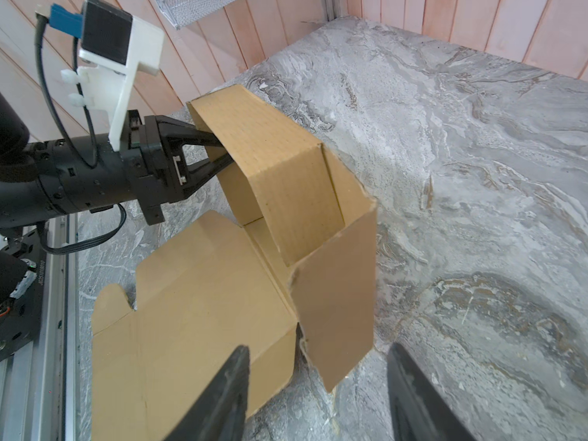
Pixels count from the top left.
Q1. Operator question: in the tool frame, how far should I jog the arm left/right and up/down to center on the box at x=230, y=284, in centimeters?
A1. Aligning the claw with the box at x=230, y=284 in the end effector's frame takes 9 cm to the left and 10 cm down.

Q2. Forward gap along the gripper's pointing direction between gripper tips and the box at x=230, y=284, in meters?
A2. In the gripper's forward direction, the gap from the tips to the box at x=230, y=284 measures 0.15 m.

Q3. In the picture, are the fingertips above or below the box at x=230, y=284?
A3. In the picture, the fingertips are below the box at x=230, y=284.

